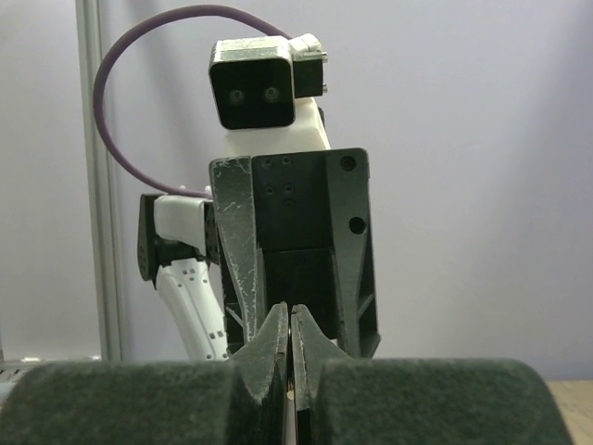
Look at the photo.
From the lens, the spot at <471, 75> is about 69.0 centimeters away.
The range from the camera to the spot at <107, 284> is 68.8 centimeters.
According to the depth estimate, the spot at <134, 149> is 70.0 centimeters from the camera.
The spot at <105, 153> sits 66.0 centimeters from the camera.
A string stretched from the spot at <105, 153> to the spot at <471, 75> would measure 63.2 centimeters.
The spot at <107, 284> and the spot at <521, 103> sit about 78.2 centimeters from each other.
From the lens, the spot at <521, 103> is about 69.8 centimeters away.
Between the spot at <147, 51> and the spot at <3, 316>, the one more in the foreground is the spot at <147, 51>.
